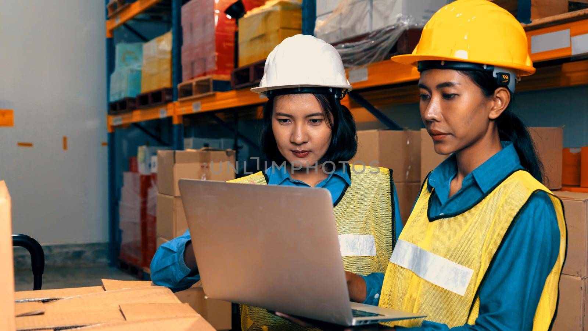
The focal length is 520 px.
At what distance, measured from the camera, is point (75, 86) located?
717 cm

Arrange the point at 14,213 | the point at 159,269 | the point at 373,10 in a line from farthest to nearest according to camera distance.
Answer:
the point at 14,213, the point at 373,10, the point at 159,269

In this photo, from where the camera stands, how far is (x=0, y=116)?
672 cm

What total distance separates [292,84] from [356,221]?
18.9 inches

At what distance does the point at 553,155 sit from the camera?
91.4 inches

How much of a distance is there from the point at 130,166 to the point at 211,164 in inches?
103

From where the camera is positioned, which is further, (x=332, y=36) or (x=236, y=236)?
(x=332, y=36)

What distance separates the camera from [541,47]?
2.15m

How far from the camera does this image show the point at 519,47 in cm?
131

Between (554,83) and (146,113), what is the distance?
438cm

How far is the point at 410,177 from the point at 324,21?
1.05 m

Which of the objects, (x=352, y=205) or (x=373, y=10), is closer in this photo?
(x=352, y=205)

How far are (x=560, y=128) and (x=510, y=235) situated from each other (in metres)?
1.49

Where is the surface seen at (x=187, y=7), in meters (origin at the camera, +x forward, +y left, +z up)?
(4.87, 1.00, 1.49)

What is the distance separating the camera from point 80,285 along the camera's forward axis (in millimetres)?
5957

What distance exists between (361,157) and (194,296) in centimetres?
172

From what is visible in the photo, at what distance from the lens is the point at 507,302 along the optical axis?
1.06 m

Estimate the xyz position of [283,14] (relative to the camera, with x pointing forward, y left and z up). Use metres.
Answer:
(3.63, 0.08, 1.06)

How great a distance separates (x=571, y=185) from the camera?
2.49m

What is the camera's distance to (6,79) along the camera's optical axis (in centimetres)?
675

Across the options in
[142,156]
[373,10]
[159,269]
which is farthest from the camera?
[142,156]

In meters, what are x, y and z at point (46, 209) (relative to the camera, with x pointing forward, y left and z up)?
(7.00, 3.35, -0.60)

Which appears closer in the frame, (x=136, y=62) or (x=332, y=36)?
(x=332, y=36)
